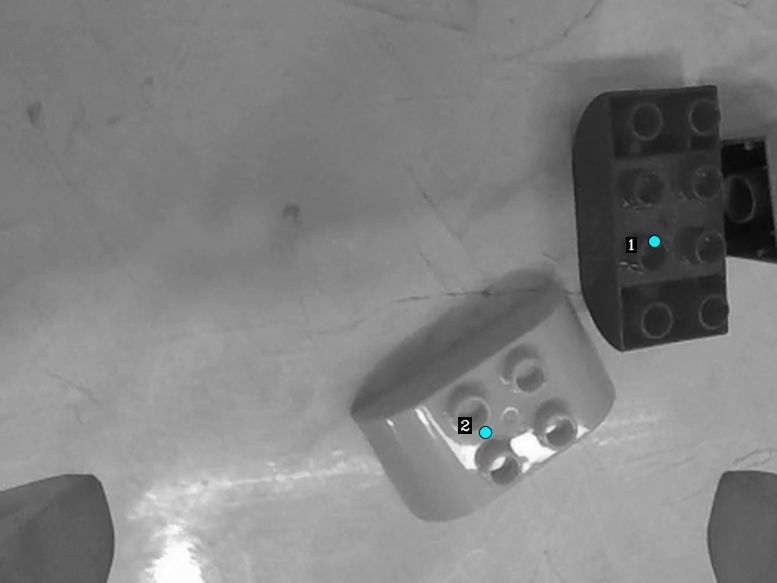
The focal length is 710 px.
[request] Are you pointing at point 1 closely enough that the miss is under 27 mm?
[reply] no
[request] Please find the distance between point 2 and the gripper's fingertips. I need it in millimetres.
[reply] 77 mm
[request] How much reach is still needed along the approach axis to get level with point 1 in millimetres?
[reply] 86 mm
